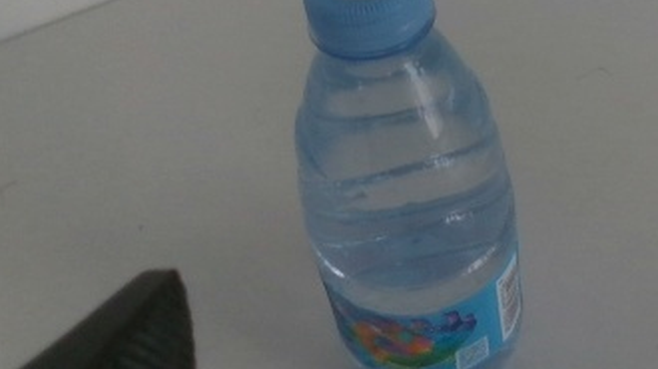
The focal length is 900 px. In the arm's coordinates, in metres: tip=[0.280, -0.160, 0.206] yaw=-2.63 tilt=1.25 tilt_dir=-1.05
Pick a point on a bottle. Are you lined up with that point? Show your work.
Bottle: at (409, 192)
Spot straight below the gripper: below the picture
Offset right in the picture: about -0.017 m
Offset up in the picture: about 0.105 m
Picture right, in the arm's axes = (cos(yaw), sin(yaw)) = (cos(-2.63), sin(-2.63)) = (-0.872, -0.490)
Picture up, in the arm's axes = (-sin(yaw), cos(yaw)) = (0.490, -0.872)
Move = offset right * picture right + offset up * picture up = -0.017 * (-0.872, -0.490) + 0.105 * (0.490, -0.872) = (0.066, -0.083) m
Goal = tip + move = (0.280, -0.160) + (0.066, -0.083) = (0.346, -0.243) m
Length of the move = sqrt(0.066^2 + (-0.083)^2) = 0.106 m
Lined up (within 0.02 m)? 0.106 >= 0.02, so no
